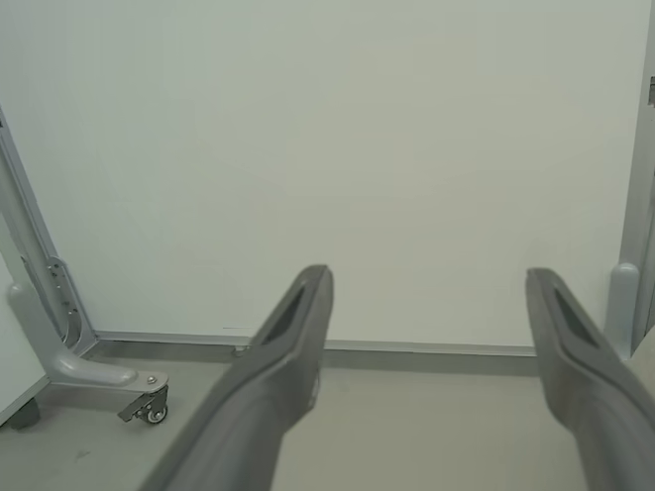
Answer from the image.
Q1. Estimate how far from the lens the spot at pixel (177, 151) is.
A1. The camera is 761mm from the spot at pixel (177, 151).

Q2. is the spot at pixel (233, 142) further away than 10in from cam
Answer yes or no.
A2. Yes

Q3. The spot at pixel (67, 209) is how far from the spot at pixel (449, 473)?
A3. Roughly 726mm in a straight line.

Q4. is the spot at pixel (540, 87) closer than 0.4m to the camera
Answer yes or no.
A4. No

